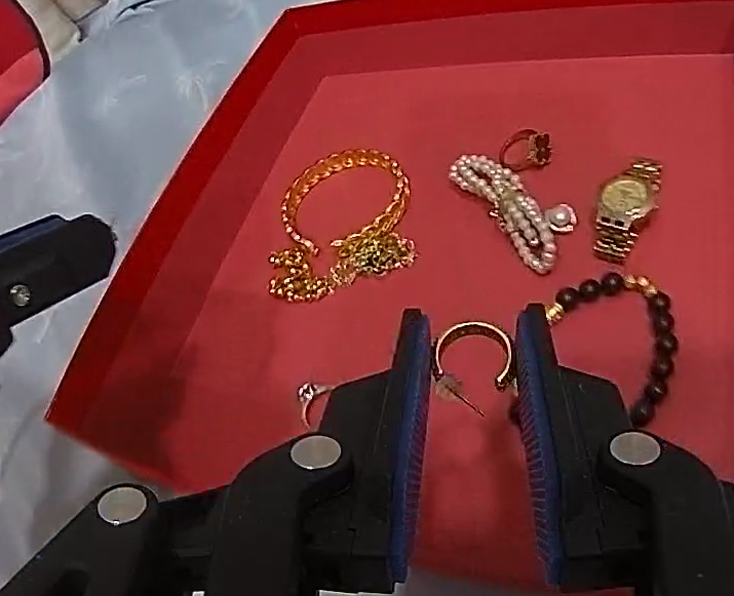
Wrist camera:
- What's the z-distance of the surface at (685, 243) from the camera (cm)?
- 20.8 cm
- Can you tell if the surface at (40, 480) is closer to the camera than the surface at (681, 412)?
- no
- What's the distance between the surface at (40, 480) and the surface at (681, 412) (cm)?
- 27.2 cm
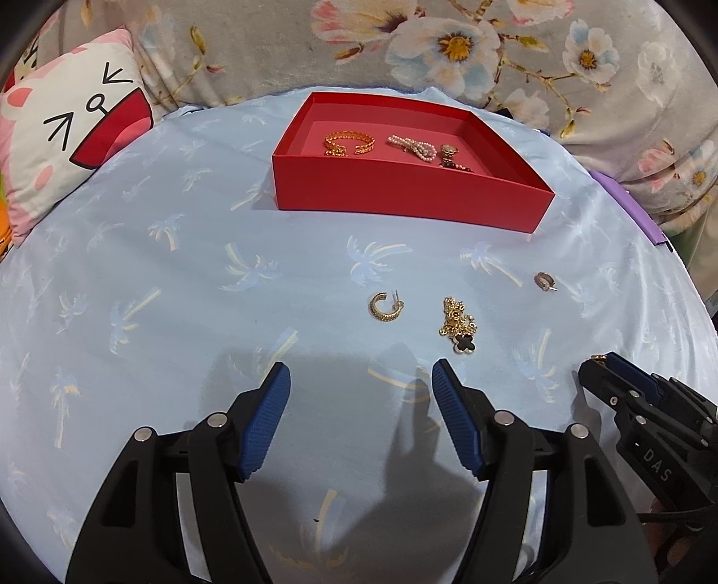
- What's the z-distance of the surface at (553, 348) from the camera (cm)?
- 14.9 cm
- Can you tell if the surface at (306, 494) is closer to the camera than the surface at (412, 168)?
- yes
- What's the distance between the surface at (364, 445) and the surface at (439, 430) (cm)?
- 3.7 cm
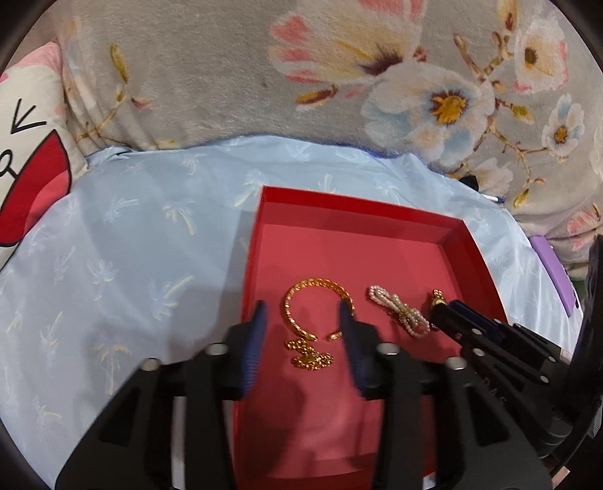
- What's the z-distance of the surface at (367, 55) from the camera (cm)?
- 20.6 cm
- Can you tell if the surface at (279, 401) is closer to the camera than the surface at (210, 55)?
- yes
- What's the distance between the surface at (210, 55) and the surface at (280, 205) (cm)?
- 21.8 cm
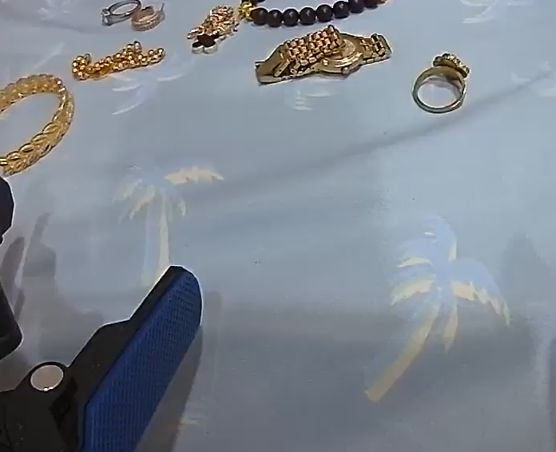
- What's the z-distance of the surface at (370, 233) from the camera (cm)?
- 15.1 cm
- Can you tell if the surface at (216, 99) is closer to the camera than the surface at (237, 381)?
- no
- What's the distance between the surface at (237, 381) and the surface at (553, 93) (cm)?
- 15.5 cm
